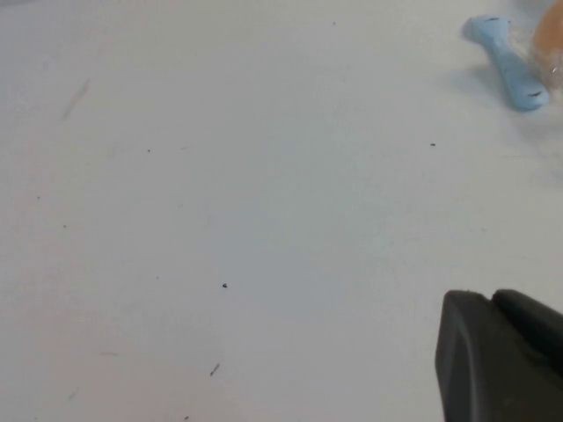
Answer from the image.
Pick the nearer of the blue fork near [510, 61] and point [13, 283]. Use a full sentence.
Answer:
In the comparison between the blue fork near [510, 61] and point [13, 283], the closer to the camera is point [13, 283].
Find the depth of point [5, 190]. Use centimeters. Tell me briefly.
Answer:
Along the camera's viewing axis, point [5, 190] is 41.6 centimeters out.
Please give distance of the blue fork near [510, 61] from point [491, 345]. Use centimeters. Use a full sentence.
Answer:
Point [491, 345] lies at a distance from the blue fork near [510, 61] of about 38.5 centimeters.
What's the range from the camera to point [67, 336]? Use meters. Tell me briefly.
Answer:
Point [67, 336] is at a depth of 0.300 meters.
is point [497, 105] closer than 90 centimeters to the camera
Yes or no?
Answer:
Yes
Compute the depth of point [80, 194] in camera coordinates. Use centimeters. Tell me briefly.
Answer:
The distance between the lens and point [80, 194] is 39.5 centimeters.
